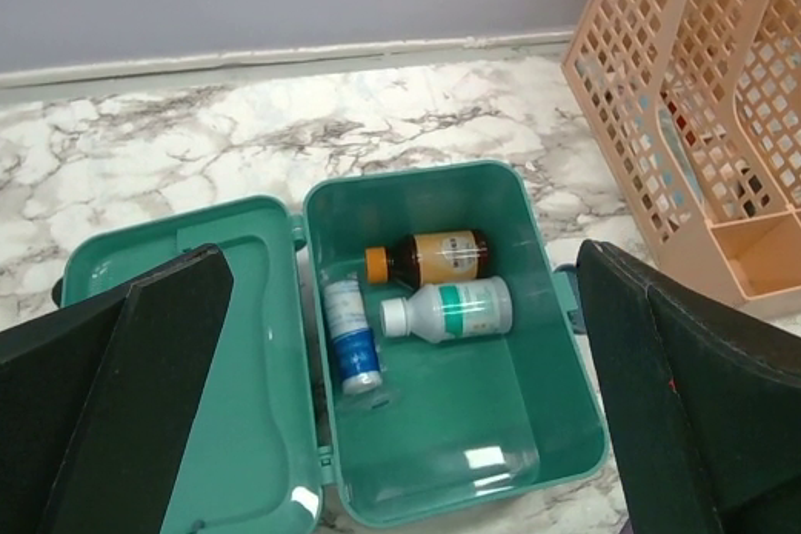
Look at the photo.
<question>What forward advance puts the fingertips level with the white bottle @ (454, 310)?
A) 6.5 centimeters
B) 13.6 centimeters
C) 9.4 centimeters</question>
<answer>B</answer>
<question>Align with the white bottle @ (454, 310): left or right?
A) left
B) right</question>
<answer>B</answer>
<question>What's the approach-axis offset to the brown bottle @ (420, 260) from the fingertips?
A) 17.6 centimeters
B) 25.6 centimeters
C) 37.1 centimeters
D) 12.1 centimeters</question>
<answer>A</answer>
